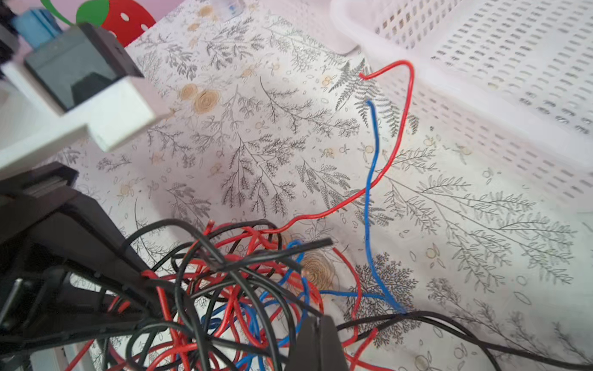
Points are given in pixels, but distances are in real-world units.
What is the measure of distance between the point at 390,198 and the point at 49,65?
0.23 meters

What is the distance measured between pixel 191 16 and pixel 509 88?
0.48 meters

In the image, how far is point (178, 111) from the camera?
393mm

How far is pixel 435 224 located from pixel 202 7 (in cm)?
49.6

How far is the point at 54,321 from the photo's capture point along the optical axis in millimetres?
161

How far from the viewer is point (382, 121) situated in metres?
0.29

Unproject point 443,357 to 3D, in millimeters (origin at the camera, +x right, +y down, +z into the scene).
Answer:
(101, 110, 195)

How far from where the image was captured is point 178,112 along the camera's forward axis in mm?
391

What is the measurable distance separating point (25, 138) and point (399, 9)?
28.2 cm

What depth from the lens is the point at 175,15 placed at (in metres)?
0.51

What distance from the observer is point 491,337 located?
0.19m

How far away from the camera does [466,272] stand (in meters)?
0.21

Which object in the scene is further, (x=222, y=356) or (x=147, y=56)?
(x=147, y=56)

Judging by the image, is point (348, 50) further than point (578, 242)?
Yes

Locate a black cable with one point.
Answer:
(468,338)

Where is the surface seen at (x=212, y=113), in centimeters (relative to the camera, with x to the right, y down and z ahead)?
(-10.5, -8.7, 37.1)

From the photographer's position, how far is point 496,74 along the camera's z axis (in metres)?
0.26

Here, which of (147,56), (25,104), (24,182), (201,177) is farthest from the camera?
(147,56)
